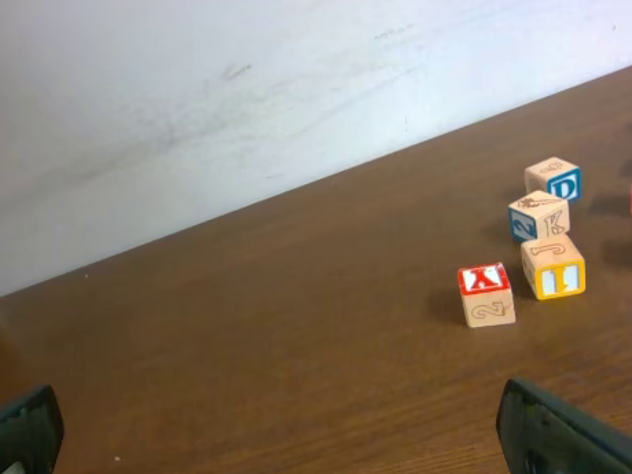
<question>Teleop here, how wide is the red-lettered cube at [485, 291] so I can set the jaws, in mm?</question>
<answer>approximately 31 millimeters</answer>
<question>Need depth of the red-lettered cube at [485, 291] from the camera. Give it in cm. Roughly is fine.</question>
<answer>approximately 29 centimeters</answer>
